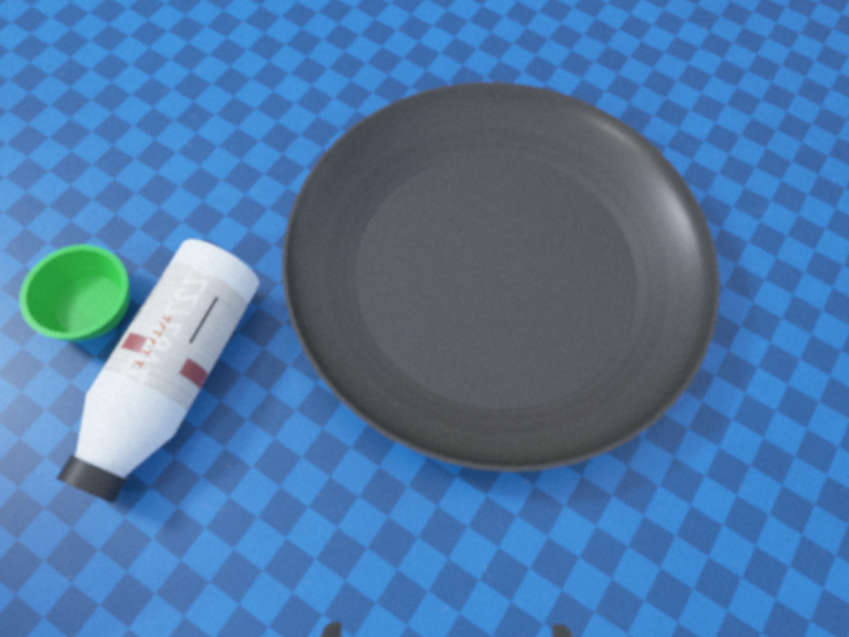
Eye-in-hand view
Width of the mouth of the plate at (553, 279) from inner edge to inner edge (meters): 0.250
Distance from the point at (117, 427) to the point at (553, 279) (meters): 0.257
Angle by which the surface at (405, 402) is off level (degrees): 28
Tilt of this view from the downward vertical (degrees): 23
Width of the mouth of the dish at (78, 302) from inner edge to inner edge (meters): 0.052
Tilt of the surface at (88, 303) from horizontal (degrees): 0
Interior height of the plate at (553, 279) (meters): 0.025
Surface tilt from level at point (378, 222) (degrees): 1
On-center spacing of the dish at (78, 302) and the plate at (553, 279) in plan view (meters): 0.245
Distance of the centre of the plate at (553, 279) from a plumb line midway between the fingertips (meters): 0.202
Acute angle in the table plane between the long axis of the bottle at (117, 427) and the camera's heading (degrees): 20
